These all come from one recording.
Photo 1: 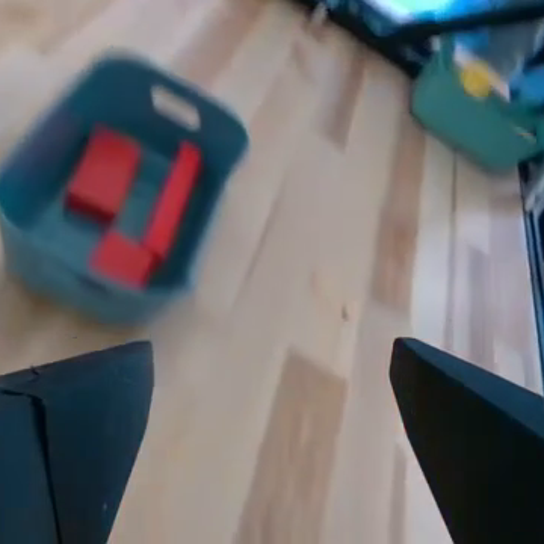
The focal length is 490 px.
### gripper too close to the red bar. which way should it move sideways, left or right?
right

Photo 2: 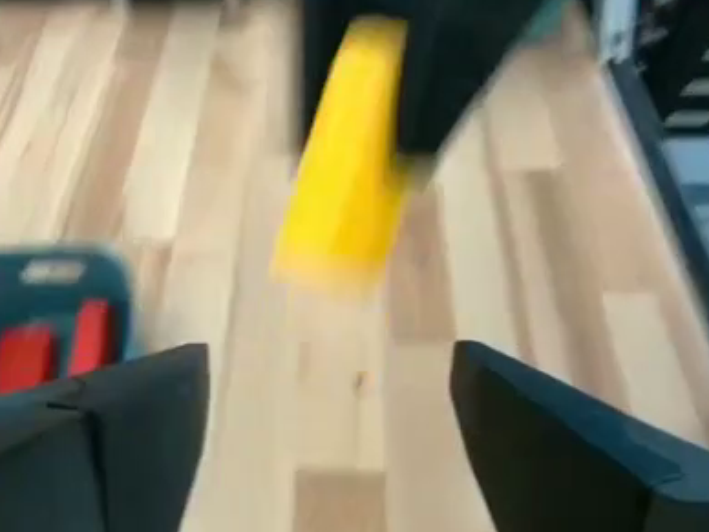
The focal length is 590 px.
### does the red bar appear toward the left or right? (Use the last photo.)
left

